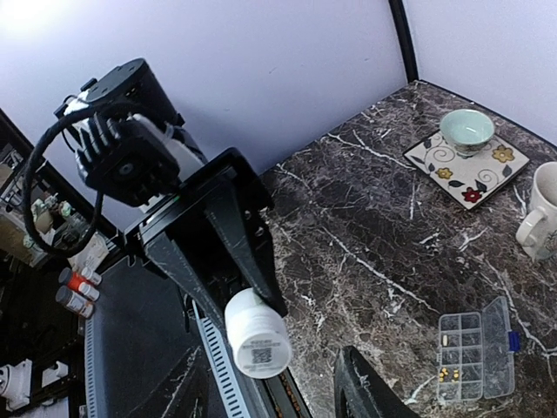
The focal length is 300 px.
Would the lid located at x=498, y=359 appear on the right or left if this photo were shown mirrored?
left
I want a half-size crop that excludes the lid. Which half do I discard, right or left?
right
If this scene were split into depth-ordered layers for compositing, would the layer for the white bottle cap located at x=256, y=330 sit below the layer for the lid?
no
